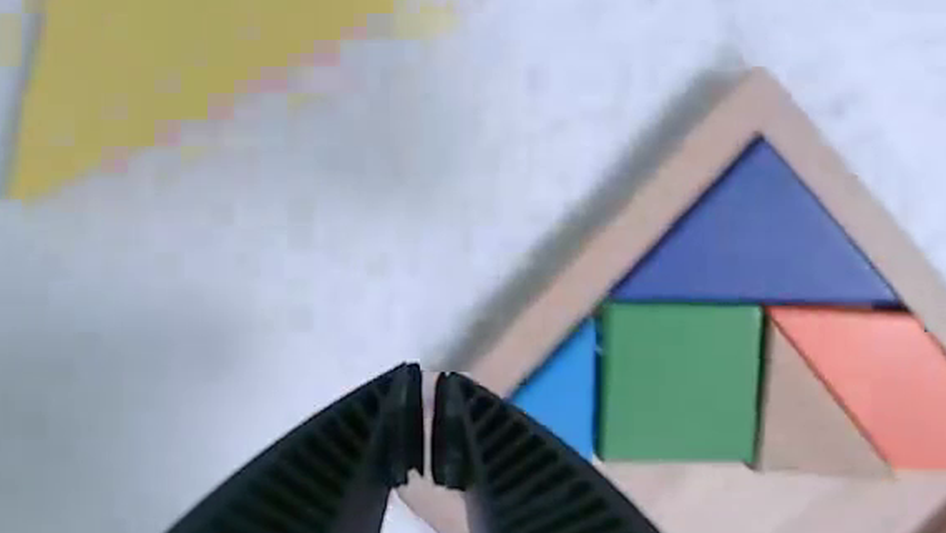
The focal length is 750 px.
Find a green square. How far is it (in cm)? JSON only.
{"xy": [679, 381], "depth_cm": 16.2}
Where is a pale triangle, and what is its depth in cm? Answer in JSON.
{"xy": [812, 427], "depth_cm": 16.9}
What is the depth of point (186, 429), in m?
0.167
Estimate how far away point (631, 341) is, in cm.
15.9
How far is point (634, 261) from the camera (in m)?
0.162
